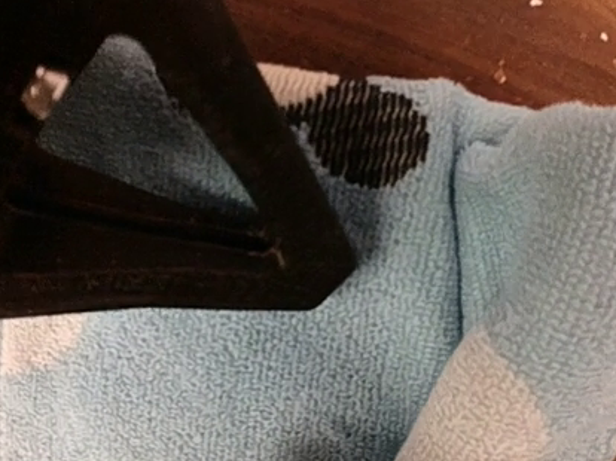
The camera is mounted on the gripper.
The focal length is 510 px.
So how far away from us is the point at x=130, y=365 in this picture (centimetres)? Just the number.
10.8
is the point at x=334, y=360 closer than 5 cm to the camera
No.
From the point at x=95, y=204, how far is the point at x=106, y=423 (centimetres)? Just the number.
5.9
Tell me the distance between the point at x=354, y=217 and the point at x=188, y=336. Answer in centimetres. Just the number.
4.5
